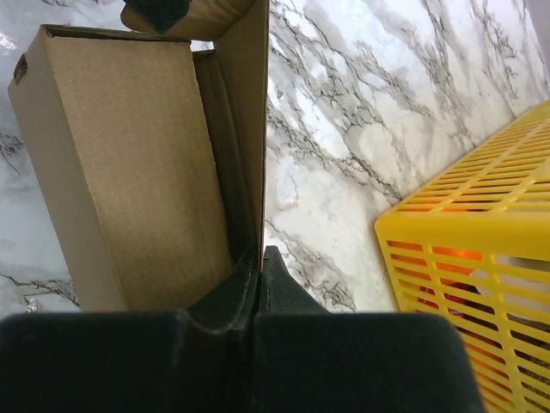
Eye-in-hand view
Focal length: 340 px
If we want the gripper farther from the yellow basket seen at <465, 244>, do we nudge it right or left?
left

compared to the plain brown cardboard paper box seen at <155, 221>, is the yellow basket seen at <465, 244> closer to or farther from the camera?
farther

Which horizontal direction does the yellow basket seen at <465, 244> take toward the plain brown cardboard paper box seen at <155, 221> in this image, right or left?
left

